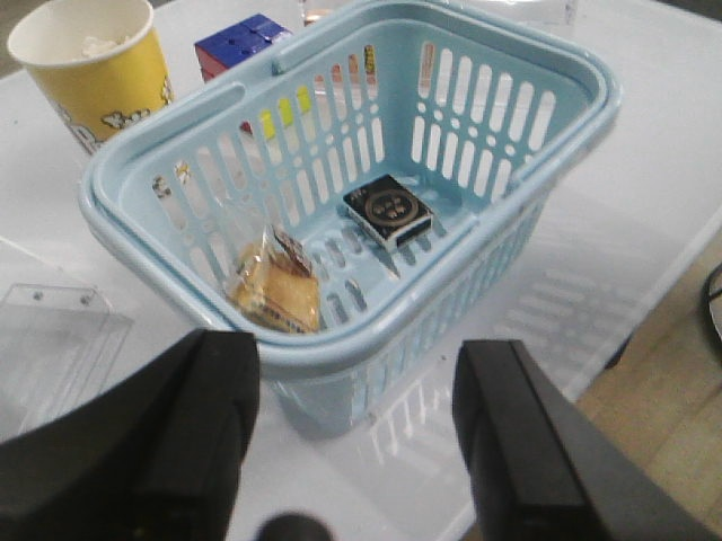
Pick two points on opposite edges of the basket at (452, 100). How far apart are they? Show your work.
Physical size ≈ 25.2 cm
Edge pixels: (253, 57), (489, 286)
Size in pixels = √((489 - 253)² + (286 - 57)²) = 329 px
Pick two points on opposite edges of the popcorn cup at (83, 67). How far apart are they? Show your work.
Physical size ≈ 10.7 cm
Edge pixels: (44, 93), (152, 23)
Size in pixels = √((152 - 44)² + (93 - 23)²) = 129 px
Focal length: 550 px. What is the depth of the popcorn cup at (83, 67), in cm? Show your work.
Distance from the camera = focal length · physical size / size in pixels = 550 · 10.7 / 129 = 45.6 cm
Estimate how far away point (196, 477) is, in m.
0.076
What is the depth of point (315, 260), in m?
0.510
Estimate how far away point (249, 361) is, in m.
0.107
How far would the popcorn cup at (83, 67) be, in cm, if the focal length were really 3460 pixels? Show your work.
Distance from the camera = focal length · physical size / size in pixels = 3460 · 10.7 / 129 = 287.0 cm
